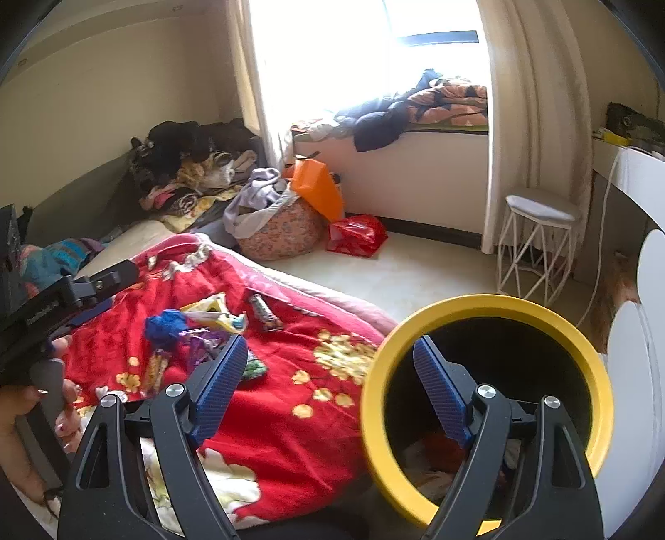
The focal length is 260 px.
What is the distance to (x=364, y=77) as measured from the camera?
1336mm

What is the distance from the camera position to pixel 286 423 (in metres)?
0.196

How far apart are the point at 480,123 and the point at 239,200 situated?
1379 mm

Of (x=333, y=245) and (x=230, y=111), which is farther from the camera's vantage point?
(x=230, y=111)

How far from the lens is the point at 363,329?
0.308 m

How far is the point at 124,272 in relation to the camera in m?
0.129

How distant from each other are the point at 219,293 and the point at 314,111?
187.1 cm

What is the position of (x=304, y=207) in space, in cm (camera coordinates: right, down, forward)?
(-15.2, -37.7, 143.6)

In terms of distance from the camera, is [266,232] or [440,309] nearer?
[440,309]

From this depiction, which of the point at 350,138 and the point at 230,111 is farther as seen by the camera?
the point at 230,111

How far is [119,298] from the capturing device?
1.476 ft

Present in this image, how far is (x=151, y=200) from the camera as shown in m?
1.352

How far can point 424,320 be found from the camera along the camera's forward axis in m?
0.256

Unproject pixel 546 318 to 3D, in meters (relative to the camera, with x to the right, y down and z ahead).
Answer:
(0.252, 0.053, 0.215)

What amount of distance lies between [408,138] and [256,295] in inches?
48.37

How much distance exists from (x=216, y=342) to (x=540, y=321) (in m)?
0.394

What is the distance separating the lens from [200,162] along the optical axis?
1.409 m

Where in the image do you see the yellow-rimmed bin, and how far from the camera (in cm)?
(491,303), 25.7 cm
